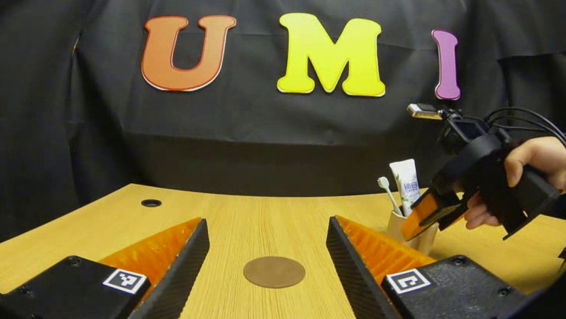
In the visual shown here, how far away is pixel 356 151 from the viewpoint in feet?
2.427

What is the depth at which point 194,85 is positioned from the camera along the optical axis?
0.632 m

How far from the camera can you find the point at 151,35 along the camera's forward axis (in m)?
0.577

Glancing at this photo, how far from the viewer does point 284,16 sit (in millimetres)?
646

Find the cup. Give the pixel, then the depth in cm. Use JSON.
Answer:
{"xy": [427, 239], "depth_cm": 30.7}

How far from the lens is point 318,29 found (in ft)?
2.199

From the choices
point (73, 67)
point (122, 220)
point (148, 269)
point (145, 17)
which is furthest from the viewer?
point (145, 17)

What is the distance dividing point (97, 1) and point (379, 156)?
1.152 meters

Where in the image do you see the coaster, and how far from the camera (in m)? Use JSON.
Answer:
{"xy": [274, 272], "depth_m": 0.331}

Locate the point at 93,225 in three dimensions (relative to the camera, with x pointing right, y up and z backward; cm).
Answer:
(-35.9, -16.7, -34.5)

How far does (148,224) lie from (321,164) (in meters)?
0.514

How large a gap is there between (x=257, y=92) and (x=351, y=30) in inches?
16.31

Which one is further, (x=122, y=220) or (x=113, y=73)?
(x=113, y=73)

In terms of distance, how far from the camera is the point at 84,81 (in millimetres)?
515

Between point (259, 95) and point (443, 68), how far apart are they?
0.714 m

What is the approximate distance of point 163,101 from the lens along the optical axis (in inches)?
24.29

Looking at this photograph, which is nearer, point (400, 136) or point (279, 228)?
point (279, 228)

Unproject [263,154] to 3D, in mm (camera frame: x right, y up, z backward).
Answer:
(-55, 15, -698)

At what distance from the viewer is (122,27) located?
52.8 cm
